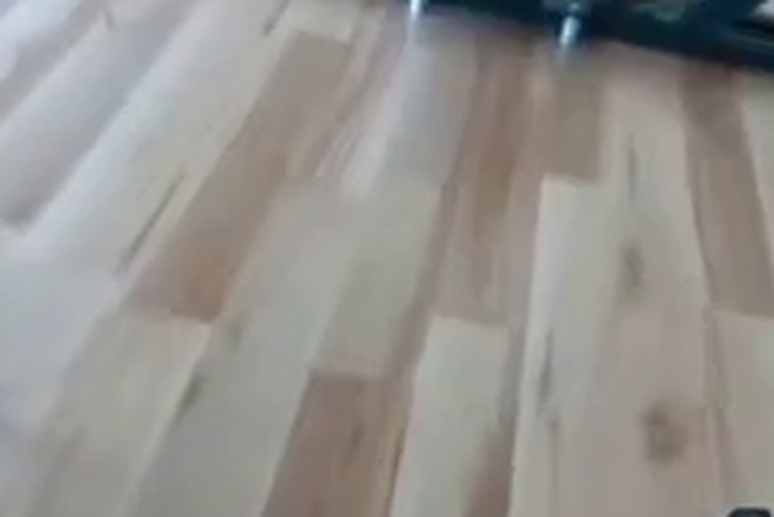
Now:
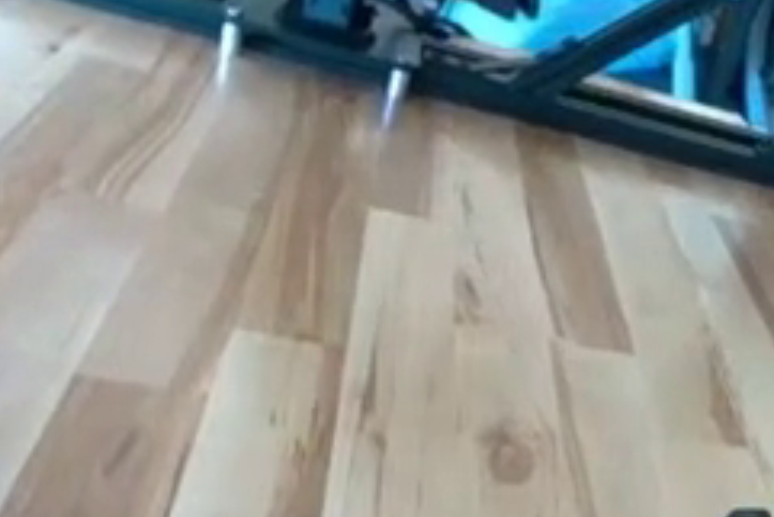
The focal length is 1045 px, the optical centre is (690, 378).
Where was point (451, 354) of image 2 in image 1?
[616, 331]
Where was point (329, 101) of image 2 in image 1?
[507, 56]
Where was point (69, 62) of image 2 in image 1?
[283, 40]
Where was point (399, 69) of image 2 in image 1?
[571, 17]
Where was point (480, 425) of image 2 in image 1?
[640, 404]
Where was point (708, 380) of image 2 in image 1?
out of view
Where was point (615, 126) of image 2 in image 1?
out of view
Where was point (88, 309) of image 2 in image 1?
[317, 306]
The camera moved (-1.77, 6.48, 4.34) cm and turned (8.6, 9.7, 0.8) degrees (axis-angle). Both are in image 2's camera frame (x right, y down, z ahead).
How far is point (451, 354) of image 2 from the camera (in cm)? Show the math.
Match in image 1: (616, 331)
Lens distortion: small
With the camera's turn undone = (616, 331) rotated by (-8.6, -9.7, -0.8) degrees = (434, 492)
Disparity in y = 492 - 354 = 138 px
Pixels from centre = 492 - 378 = 114 px
Depth = (focal length × move down - pixels from centre × move ahead) / disparity = (1045 × 6.48 - 114 × 4.34) / 138 = (6771.6 - 494.76) / 138 = 6276.84 / 138 = 45.5 cm
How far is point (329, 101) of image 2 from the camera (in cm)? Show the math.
Match in image 1: (507, 56)
Lens distortion: small
With the camera's turn undone = (507, 56) rotated by (-8.6, -9.7, -0.8) degrees = (323, 215)
Disparity in y = 215 - 101 = 114 px
Pixels from centre = 215 - 378 = -163 px
Depth = (focal length × move down - pixels from centre × move ahead) / disparity = (1045 × 6.48 - (-163) × 4.34) / 114 = (6771.6 - (-707.42)) / 114 = 7479.02 / 114 = 65.6 cm
